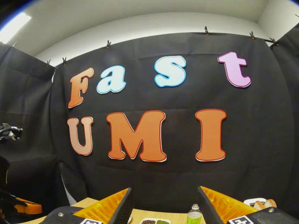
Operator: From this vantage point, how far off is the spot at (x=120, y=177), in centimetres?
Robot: 73.7 cm
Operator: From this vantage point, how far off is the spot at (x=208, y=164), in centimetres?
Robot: 61.2 cm
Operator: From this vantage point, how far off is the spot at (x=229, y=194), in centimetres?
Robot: 53.1 cm
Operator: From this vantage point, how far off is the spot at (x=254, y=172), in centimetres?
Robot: 51.6 cm
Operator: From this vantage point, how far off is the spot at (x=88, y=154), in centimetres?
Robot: 82.6 cm
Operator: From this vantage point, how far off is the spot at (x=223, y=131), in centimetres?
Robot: 62.8 cm
